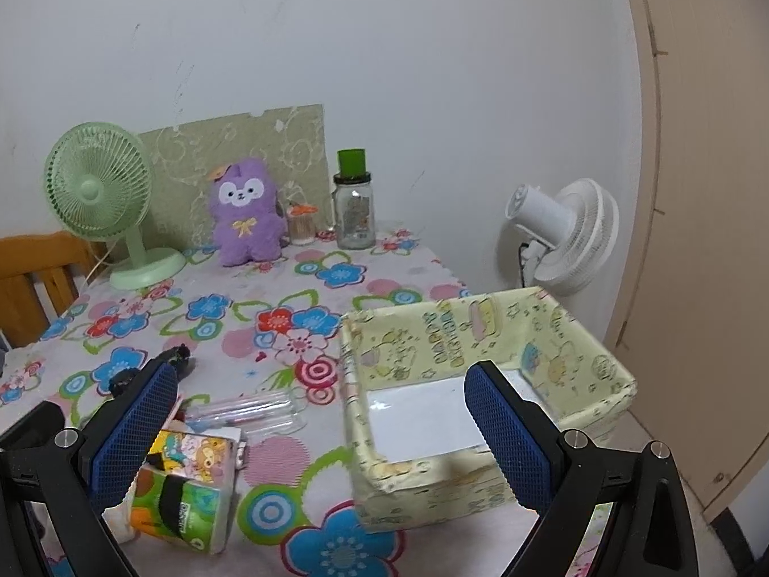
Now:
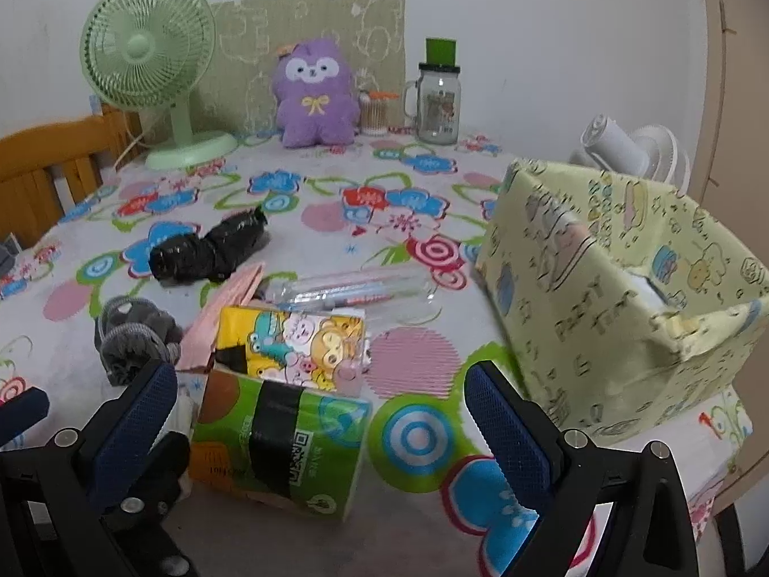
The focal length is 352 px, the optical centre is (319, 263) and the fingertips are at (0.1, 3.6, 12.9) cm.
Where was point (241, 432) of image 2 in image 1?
[155, 502]
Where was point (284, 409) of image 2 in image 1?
[175, 491]
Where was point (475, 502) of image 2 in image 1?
[303, 555]
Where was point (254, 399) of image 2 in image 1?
[161, 485]
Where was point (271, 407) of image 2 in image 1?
[169, 490]
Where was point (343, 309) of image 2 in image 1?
[227, 428]
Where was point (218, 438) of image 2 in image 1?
[144, 505]
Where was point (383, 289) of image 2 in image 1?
[262, 411]
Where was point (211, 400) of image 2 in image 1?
[140, 484]
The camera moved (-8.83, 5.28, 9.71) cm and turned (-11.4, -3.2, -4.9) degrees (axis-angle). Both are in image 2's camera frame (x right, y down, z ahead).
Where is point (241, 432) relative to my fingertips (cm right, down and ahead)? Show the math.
In image 1: (155, 502)
Lens distortion: too large to triangulate
Depth by eye ≈ 12.8 cm
Right of the camera ≈ -3.2 cm
Down from the camera ≈ 6.8 cm
Offset = (right, down, depth) − fingertips = (-3.2, 6.8, 12.8) − (0.1, 3.6, 12.9) = (-3.3, 3.2, -0.1) cm
Between the fingers? no
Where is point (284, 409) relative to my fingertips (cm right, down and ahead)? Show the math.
In image 1: (175, 491)
Lens distortion: too large to triangulate
Depth by eye ≈ 13.1 cm
Right of the camera ≈ -1.4 cm
Down from the camera ≈ 5.8 cm
Offset = (right, down, depth) − fingertips = (-1.4, 5.8, 13.1) − (0.1, 3.6, 12.9) = (-1.5, 2.2, 0.2) cm
Between the fingers? no
